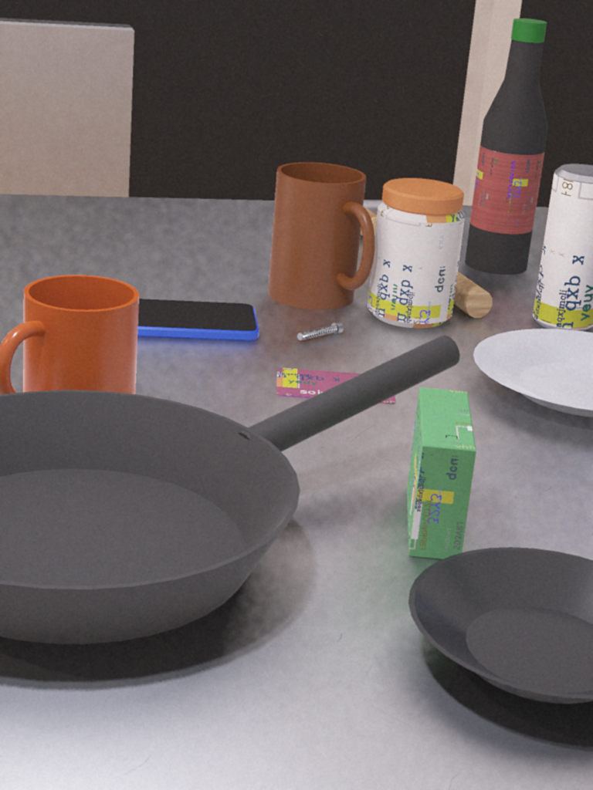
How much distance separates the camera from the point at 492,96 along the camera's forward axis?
2.717 metres

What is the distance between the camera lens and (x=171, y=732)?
62.1 cm

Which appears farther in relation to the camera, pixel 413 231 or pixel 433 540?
pixel 413 231

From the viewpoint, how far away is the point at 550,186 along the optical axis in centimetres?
427.3

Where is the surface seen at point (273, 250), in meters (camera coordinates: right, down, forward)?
(-0.019, -0.123, 1.184)

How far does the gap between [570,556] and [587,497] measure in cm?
12.9

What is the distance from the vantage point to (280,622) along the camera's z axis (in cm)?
71.4

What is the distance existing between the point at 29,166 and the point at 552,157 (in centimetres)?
213.6

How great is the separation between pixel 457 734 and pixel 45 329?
393 mm

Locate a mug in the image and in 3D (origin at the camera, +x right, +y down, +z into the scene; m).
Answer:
(75, 335), at (-0.140, -0.037, 0.881)

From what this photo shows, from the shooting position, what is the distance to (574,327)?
1171 millimetres

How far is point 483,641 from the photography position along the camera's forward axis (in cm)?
70.5

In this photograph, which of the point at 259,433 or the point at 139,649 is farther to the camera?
the point at 259,433

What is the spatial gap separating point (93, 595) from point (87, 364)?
0.888ft

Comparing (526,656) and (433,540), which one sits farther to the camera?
(433,540)

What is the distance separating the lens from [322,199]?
114.2cm

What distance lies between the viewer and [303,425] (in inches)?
33.00

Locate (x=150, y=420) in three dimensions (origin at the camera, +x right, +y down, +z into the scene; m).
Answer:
(-0.089, 0.016, 0.853)

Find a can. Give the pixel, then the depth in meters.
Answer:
(567, 253), 1.148 meters
